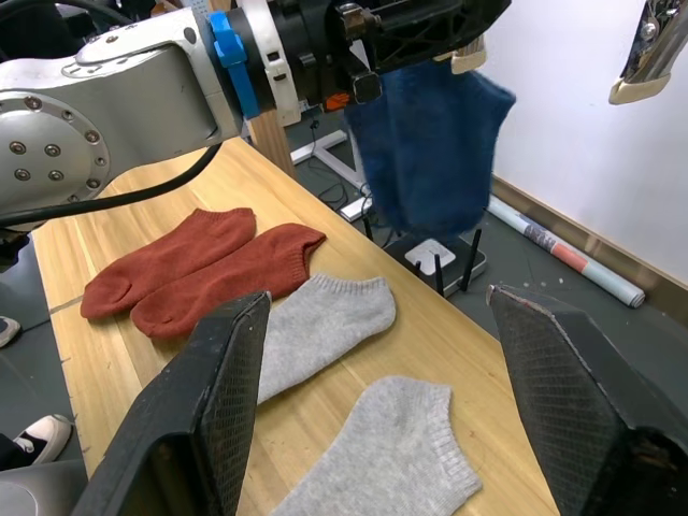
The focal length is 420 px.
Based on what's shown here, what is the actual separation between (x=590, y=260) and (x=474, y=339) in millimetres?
934

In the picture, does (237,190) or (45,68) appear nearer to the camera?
(45,68)

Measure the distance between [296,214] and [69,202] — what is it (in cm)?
27.2

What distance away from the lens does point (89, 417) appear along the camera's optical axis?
1.059 feet

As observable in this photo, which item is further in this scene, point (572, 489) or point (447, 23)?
point (447, 23)

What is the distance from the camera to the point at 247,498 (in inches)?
10.24

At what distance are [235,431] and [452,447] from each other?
22.2 centimetres

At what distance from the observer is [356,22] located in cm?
19.1

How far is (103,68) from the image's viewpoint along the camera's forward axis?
18.2cm

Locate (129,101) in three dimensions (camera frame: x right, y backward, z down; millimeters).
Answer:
(-98, -190, -69)

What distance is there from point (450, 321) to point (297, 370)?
12.4 cm

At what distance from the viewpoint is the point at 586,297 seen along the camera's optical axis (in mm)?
1075

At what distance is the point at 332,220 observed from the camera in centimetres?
44.3

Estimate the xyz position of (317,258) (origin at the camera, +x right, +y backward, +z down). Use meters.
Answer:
(-0.027, -0.408, 0.004)

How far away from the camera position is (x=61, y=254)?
1.594 feet

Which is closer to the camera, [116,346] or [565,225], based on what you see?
[116,346]

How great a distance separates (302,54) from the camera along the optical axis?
0.204 meters

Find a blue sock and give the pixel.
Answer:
[430,140]
